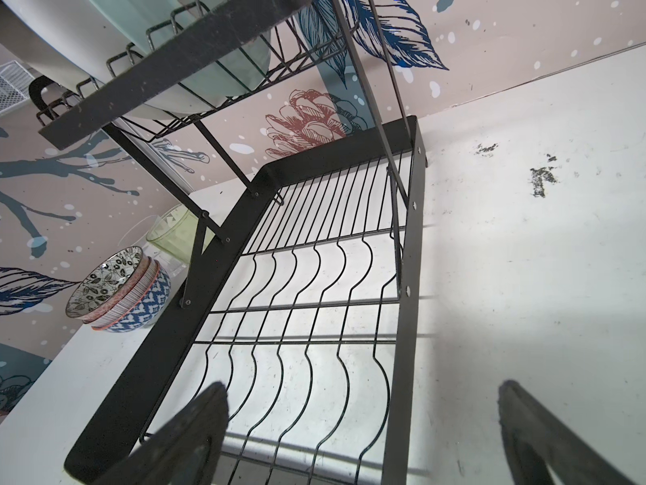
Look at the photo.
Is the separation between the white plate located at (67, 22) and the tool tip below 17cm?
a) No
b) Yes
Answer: a)
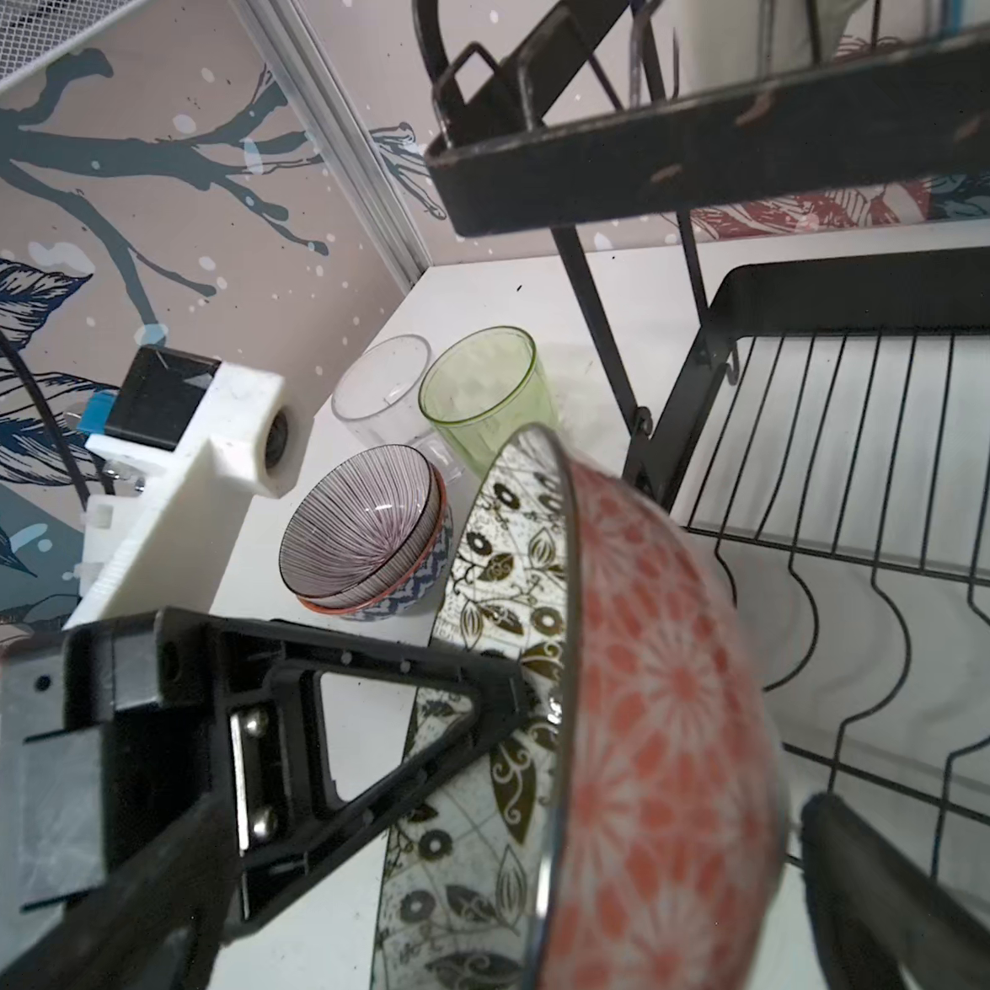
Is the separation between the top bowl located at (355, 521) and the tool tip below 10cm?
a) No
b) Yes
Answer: a)
